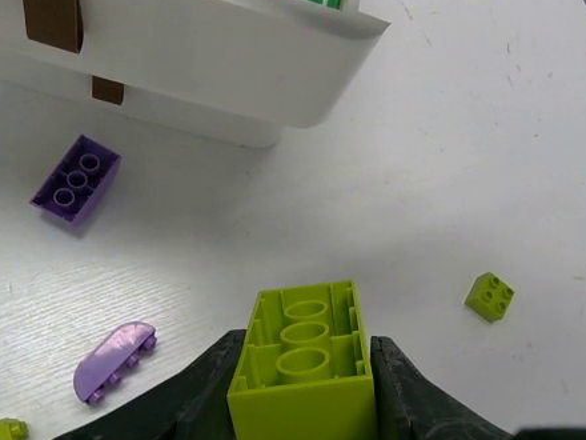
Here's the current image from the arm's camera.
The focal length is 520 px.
If this image were projected onto a see-through screen, is the purple lego located at (80, 179) on the left or right for viewers on the projector's side?
Left.
To slide the purple lego located at (80, 179) until it touches the lime studded plastic brick located at (302, 390), which way, right or left, must the purple lego located at (80, 179) be pushed as seen in the image?
Right.
Switching sharp focus from the lime studded plastic brick located at (302, 390) to the purple lego located at (80, 179), should the focus distance move nearer or farther?
Farther.
